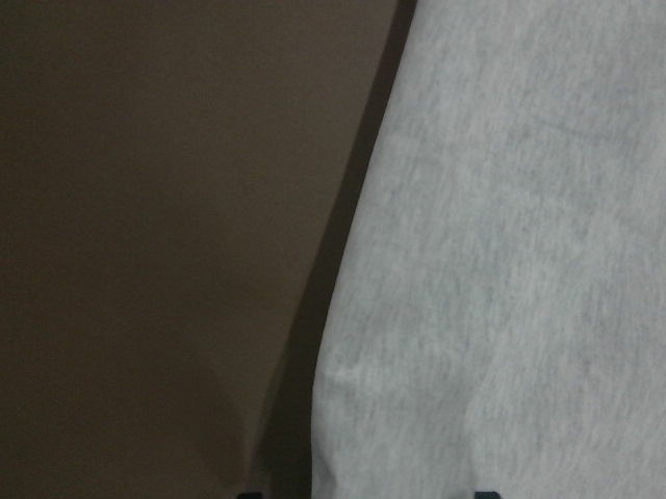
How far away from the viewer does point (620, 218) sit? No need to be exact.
7 in.

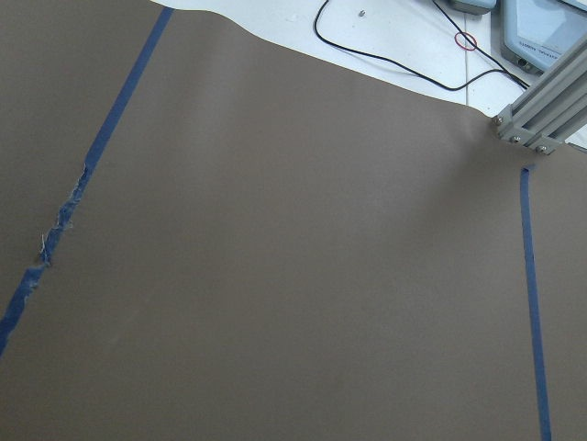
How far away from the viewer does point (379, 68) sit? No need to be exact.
25 in.

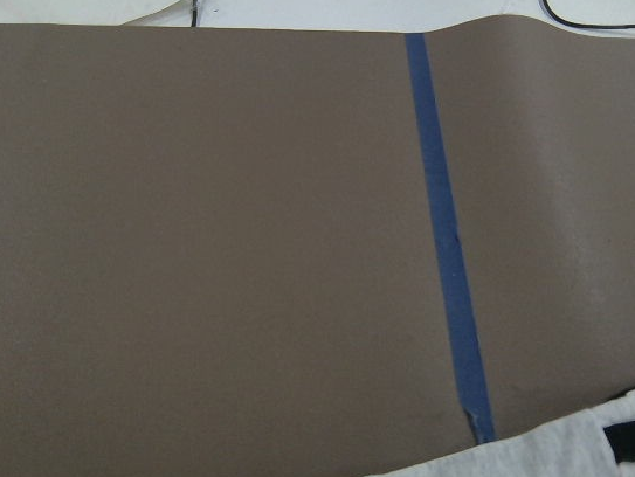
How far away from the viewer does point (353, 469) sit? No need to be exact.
7 in.

